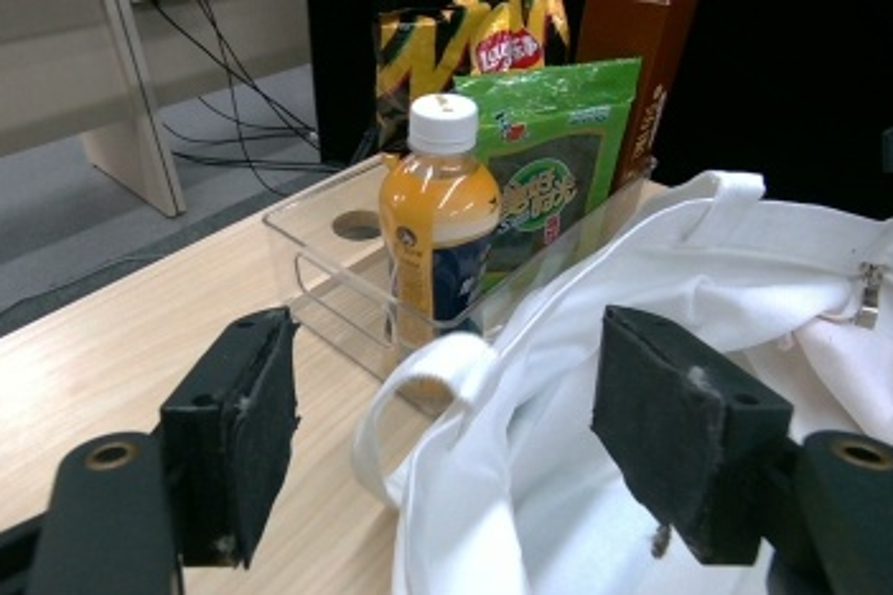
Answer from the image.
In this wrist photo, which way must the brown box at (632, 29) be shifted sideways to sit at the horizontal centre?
Left
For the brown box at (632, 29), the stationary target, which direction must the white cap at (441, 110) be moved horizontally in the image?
Right
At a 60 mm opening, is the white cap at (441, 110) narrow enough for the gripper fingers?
Yep
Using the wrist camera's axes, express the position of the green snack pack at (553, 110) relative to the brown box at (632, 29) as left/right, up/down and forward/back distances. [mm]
Left by 47 mm, down by 49 mm, forward by 1 mm
